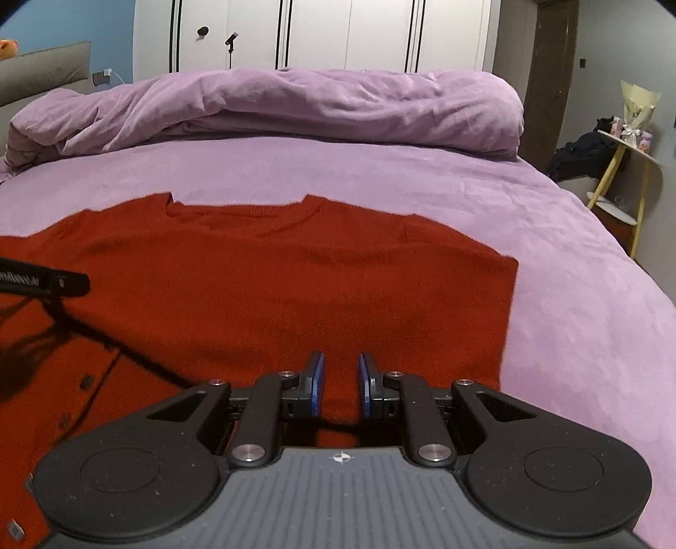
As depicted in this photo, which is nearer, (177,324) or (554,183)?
(177,324)

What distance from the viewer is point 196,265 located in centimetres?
21.4

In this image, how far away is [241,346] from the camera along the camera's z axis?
160mm

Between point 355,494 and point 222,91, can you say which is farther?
point 222,91

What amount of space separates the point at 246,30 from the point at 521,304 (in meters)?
2.154

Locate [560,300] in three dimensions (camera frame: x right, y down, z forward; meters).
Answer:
(0.179, 0.012, 0.214)

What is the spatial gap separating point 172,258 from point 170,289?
0.134 feet

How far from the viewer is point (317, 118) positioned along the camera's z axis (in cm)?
57.8

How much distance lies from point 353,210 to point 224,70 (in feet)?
2.020

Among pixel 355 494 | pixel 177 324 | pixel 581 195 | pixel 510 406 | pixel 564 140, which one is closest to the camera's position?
pixel 355 494

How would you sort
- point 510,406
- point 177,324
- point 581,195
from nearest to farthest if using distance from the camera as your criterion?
point 510,406 → point 177,324 → point 581,195

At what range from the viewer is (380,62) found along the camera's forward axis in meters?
1.537

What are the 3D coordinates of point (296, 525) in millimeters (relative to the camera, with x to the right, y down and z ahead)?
(-7, 37, 38)

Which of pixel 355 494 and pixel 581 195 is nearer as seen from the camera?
pixel 355 494

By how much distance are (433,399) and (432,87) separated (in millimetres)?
760

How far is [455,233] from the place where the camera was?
0.250 metres

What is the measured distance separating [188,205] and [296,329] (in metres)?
0.216

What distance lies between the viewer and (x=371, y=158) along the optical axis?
48.3 cm

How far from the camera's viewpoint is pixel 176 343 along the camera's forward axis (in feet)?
0.501

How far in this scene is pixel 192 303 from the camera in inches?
7.22

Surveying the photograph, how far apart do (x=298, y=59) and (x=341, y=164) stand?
1.662m

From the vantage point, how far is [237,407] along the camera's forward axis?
8.5cm

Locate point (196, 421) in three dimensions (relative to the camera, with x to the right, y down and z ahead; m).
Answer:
(-0.034, 0.032, 0.064)
